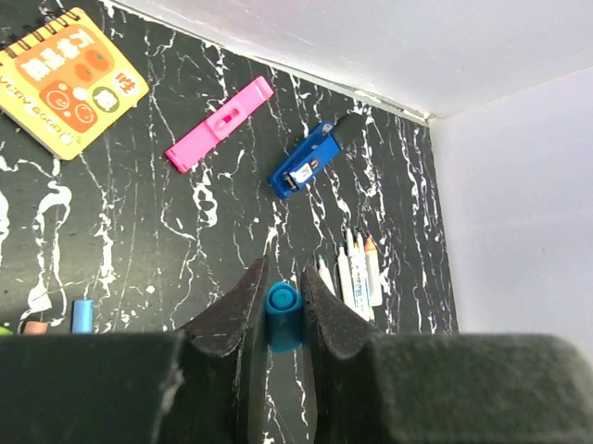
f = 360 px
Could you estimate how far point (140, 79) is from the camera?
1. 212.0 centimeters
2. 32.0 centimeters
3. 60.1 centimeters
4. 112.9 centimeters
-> 2
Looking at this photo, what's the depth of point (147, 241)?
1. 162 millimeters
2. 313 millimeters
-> 2
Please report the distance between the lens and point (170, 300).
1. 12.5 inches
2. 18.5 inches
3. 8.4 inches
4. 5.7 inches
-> 1
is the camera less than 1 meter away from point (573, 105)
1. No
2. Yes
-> 2
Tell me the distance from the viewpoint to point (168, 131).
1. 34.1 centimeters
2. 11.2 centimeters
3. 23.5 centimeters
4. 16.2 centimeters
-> 1
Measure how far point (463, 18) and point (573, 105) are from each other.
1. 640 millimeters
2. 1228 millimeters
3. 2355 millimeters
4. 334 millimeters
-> 4
